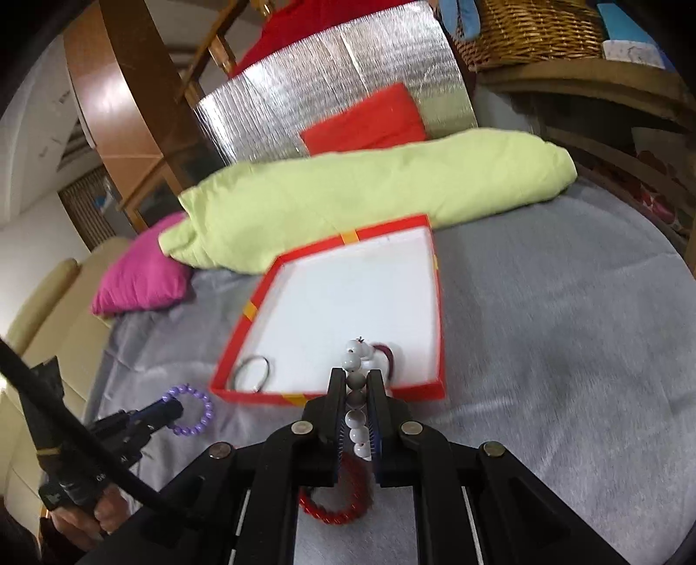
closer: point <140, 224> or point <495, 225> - Point <495, 225>.
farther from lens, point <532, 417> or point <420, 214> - Point <420, 214>.
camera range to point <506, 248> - 29.0 cm.
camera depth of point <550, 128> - 58.7 cm.
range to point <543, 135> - 63.2 cm.
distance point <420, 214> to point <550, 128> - 81.4 cm.
